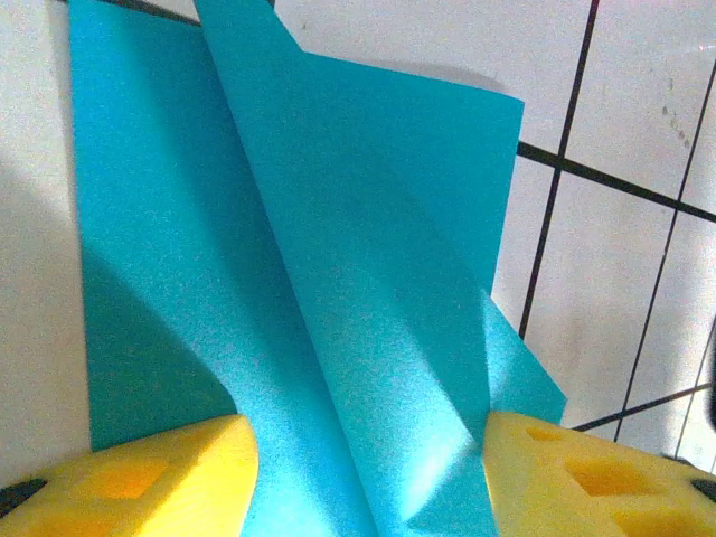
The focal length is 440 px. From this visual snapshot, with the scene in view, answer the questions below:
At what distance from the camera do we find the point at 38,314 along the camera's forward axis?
0.067 m

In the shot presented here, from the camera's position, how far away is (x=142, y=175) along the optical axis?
7.1cm

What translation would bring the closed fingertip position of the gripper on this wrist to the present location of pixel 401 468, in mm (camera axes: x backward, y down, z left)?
(-5, 10, -9)

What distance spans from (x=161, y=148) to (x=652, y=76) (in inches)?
6.74

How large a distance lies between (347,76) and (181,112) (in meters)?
0.033

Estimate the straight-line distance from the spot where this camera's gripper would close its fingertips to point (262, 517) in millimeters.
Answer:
30

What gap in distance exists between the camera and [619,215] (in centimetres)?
16.6

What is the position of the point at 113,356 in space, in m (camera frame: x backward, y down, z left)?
(-0.075, 0.014, 0.041)

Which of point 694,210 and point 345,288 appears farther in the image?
point 694,210

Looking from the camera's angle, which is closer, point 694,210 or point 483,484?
point 483,484

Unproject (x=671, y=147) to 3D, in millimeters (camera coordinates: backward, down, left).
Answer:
(-179, -51, -129)

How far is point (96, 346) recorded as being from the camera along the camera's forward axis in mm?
73

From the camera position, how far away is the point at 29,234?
0.211 ft

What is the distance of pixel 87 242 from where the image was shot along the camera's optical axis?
0.227 feet

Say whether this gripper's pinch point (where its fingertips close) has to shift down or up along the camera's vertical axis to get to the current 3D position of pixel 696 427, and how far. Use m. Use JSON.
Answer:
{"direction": "down", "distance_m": 0.069}

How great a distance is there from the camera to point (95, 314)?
0.072 m

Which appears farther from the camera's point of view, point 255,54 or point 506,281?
point 506,281

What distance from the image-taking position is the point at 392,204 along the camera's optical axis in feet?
0.276

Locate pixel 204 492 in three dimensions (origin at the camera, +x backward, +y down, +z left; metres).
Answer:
(-0.071, 0.036, 0.025)

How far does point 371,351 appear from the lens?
3.51 inches

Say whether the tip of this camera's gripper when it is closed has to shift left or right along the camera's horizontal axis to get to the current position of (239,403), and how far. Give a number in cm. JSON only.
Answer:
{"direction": "left", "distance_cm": 2.5}

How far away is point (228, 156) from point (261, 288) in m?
0.025

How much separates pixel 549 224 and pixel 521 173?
23 millimetres

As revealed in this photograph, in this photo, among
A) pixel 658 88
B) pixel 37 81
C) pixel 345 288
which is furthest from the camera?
pixel 658 88

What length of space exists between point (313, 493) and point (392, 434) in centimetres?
2.6

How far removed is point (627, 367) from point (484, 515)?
13.1 centimetres

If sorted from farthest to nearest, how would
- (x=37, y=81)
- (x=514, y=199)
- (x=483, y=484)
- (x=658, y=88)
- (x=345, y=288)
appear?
(x=658, y=88) > (x=514, y=199) > (x=483, y=484) > (x=345, y=288) > (x=37, y=81)
